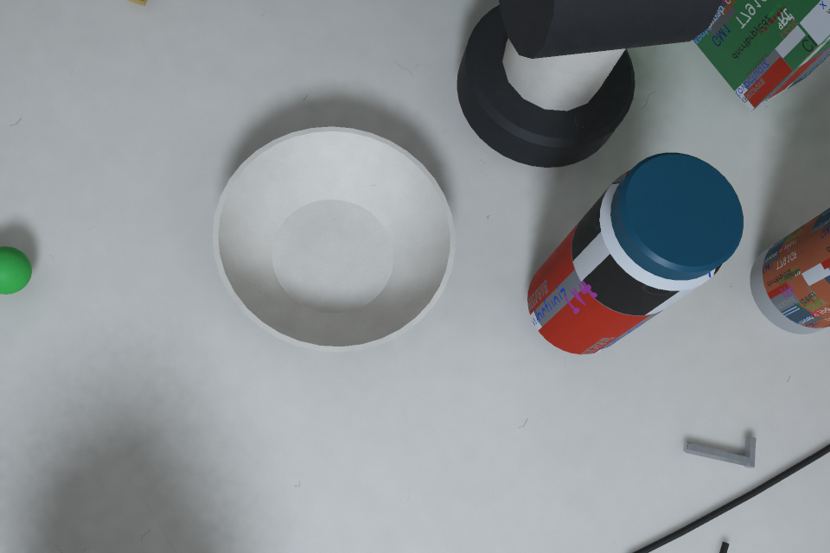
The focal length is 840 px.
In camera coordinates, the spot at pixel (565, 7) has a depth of 0.393m.
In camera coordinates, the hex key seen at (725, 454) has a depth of 0.481m.
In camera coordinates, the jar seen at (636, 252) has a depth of 0.361m.
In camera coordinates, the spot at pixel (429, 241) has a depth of 0.481m.
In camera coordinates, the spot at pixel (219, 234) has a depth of 0.448m.
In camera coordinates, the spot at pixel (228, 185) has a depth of 0.457m.
